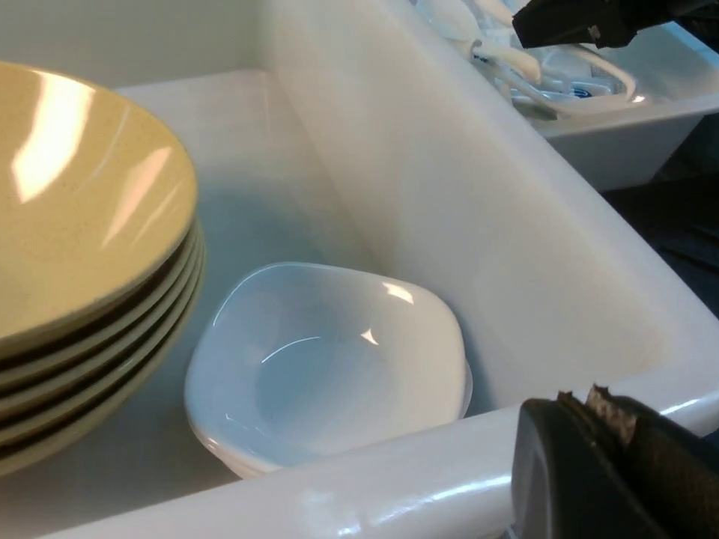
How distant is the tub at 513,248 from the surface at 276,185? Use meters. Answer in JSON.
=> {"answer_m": 0.247}
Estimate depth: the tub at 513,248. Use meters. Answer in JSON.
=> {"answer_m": 0.294}
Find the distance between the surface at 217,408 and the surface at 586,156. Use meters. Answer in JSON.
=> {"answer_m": 0.291}
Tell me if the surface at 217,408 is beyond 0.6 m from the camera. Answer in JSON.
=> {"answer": false}
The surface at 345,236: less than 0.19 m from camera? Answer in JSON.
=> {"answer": false}
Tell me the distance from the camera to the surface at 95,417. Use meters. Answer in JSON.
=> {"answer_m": 0.267}
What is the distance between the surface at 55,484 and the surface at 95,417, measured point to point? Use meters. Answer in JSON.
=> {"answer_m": 0.083}
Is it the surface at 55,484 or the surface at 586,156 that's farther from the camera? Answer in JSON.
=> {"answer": "surface at 586,156"}
